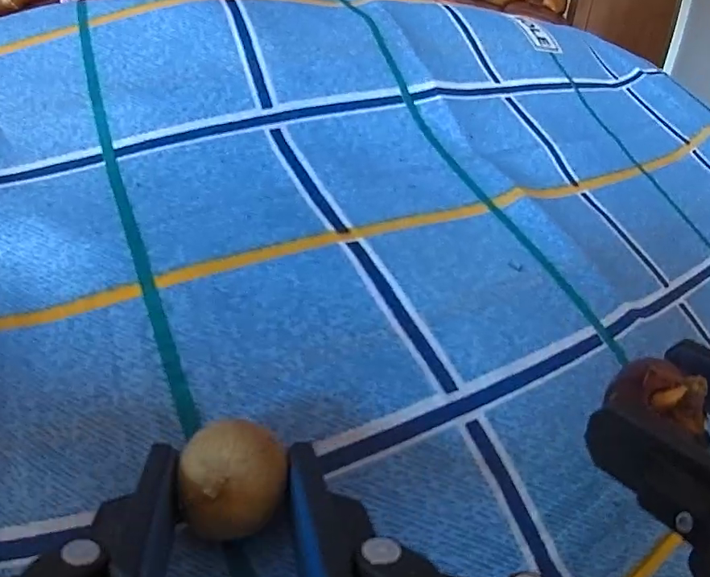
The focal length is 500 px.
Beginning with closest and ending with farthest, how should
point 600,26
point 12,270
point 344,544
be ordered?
point 344,544 → point 12,270 → point 600,26

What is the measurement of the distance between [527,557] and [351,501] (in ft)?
0.20

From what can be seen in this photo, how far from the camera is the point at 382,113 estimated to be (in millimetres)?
245

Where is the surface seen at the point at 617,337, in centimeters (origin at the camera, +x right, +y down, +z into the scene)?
(10.8, 1.6, 17.9)

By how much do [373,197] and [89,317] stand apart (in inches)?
4.93

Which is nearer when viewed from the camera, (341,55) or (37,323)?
(37,323)

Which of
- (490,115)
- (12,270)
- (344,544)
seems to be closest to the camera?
(344,544)

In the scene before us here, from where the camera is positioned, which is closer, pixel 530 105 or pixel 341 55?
pixel 341 55

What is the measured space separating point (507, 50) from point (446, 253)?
0.20 meters

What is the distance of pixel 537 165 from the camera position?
25.8 centimetres

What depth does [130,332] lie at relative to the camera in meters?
0.14

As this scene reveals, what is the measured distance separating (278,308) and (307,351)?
0.063 ft

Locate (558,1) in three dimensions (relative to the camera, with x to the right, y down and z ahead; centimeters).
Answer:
(160.2, -205.3, 291.8)

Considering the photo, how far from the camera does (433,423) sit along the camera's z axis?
0.14m

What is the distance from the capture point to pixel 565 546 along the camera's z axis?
11.9 cm

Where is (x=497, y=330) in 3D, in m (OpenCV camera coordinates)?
(0.052, 0.014, 0.171)

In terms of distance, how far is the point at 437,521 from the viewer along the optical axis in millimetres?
119

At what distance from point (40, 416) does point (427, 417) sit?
11.3cm

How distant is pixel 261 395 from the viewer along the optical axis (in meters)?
0.14

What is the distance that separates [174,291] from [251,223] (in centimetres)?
4.4

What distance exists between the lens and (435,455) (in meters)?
0.13

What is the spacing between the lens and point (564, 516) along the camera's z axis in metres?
0.13

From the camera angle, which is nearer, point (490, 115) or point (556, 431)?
point (556, 431)
